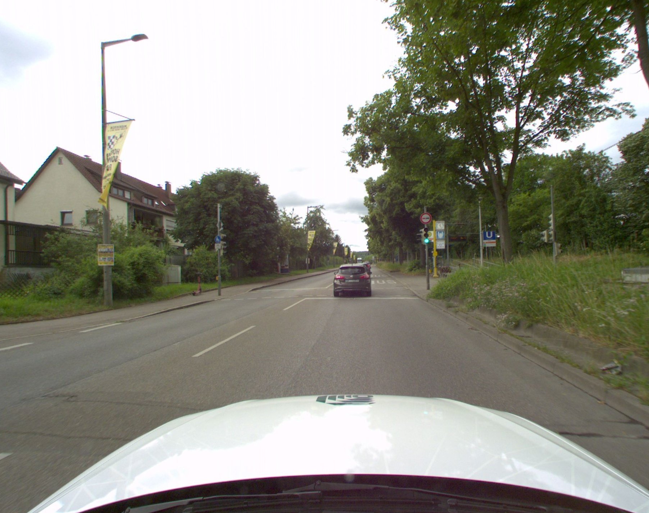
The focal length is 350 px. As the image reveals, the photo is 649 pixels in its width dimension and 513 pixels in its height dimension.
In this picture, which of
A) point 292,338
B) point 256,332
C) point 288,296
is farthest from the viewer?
point 288,296

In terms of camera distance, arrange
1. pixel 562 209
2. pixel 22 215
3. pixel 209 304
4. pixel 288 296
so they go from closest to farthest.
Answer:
pixel 209 304 < pixel 288 296 < pixel 22 215 < pixel 562 209

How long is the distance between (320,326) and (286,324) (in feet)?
3.07

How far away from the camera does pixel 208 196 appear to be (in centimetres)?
2877

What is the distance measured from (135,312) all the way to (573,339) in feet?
45.0

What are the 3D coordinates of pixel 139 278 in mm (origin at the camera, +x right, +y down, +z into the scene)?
(-8750, 1056, 16996)

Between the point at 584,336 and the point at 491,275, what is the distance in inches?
207

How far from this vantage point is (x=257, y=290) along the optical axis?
904 inches

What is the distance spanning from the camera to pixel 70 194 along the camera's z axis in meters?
31.9

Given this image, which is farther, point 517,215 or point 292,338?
point 517,215

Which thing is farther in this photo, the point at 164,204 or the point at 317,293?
the point at 164,204

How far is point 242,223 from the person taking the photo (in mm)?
29560

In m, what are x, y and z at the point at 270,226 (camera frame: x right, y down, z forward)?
(-4.58, -2.55, 30.35)

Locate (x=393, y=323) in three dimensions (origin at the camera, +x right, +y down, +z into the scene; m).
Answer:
(1.77, 1.67, 8.72)

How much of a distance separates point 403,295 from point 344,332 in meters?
8.81

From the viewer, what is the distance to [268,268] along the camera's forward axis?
41.2m

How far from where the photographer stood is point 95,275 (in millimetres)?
14811

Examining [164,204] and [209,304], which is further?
[164,204]

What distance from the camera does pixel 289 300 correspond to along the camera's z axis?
594 inches

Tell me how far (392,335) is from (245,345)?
299 centimetres

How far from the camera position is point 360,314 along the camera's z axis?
34.0 ft

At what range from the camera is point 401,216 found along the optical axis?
32.2 metres

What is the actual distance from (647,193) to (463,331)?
98.2 feet
